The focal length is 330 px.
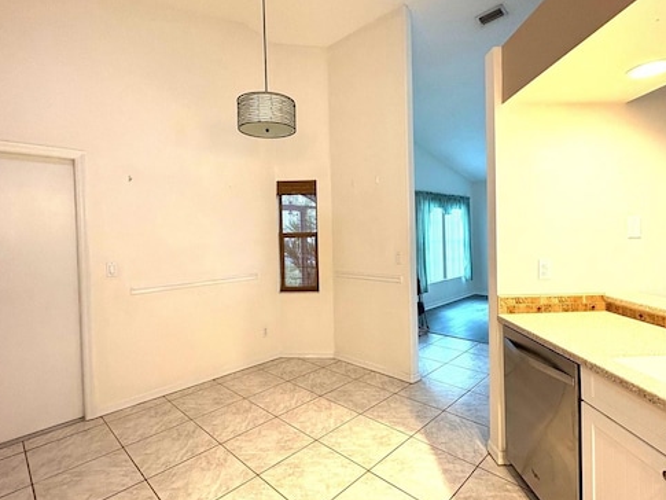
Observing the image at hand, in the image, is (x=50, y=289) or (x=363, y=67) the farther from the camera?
(x=363, y=67)

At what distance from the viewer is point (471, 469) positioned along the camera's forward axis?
1912mm

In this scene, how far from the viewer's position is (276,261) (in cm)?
375

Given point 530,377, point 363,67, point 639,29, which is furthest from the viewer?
point 363,67

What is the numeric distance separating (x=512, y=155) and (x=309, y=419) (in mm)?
2255

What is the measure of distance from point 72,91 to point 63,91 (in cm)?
5

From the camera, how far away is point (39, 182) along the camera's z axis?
8.10ft

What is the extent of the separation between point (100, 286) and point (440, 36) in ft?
12.5

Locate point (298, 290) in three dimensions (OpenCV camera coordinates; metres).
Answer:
(-0.37, 0.45, 3.75)

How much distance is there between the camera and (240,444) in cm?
226

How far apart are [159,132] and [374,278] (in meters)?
2.37

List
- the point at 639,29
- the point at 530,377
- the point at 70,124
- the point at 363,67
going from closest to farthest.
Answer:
the point at 639,29 < the point at 530,377 < the point at 70,124 < the point at 363,67

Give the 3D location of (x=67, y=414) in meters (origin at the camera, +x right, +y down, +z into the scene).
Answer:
(-2.00, 1.24, 2.62)

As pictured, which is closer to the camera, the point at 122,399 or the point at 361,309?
the point at 122,399

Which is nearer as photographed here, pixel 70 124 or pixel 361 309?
pixel 70 124

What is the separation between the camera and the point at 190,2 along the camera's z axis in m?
2.89

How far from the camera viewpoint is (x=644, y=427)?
3.31 feet

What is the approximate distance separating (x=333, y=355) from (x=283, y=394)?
0.93 meters

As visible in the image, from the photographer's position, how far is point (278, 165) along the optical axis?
145 inches

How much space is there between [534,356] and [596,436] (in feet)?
1.23

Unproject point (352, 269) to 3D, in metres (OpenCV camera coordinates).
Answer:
(0.21, 0.20, 3.51)

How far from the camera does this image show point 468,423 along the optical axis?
2370 mm

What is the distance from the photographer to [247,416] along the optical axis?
2.59 meters
